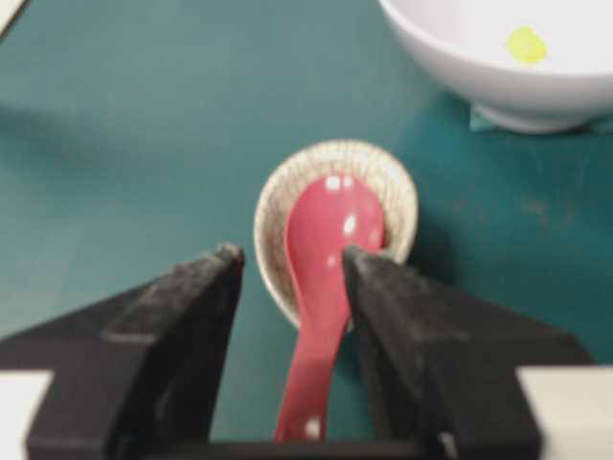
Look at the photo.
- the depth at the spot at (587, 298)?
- Looks like 8.7 in.
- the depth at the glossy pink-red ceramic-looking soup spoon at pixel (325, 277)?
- Looks like 8.8 in.
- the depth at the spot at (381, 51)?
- Looks like 13.0 in.
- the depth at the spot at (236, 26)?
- Looks like 14.4 in.
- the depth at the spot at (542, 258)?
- Looks like 9.2 in.
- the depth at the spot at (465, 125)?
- Looks like 11.3 in.
